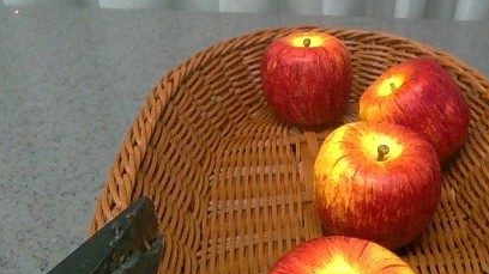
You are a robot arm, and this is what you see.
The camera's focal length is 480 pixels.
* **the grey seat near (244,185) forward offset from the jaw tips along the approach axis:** Can't see any grey seat
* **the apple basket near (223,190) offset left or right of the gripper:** Left: 6.3 cm
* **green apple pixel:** Not in view
